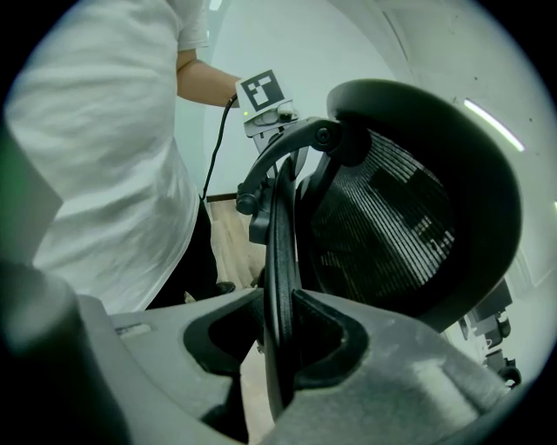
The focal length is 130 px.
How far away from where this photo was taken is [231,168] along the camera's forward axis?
1.449 m

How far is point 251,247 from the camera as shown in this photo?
133.3cm

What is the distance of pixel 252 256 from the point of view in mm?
1265

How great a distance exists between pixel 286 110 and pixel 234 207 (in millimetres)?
1605

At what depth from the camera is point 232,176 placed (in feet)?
5.034

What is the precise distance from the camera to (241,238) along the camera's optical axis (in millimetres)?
1373

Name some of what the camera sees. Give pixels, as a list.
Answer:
- mesh backrest (391, 216)

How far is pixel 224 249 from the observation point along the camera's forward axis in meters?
1.236

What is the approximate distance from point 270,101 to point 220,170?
4.881 feet

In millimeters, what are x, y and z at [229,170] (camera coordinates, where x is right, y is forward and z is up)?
(-603, 1456, 621)

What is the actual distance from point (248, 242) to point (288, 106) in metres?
1.312

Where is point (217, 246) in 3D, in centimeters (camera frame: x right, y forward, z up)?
(-62.9, 123.6, -24.0)

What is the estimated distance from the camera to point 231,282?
3.323ft

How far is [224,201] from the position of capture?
1.684 meters
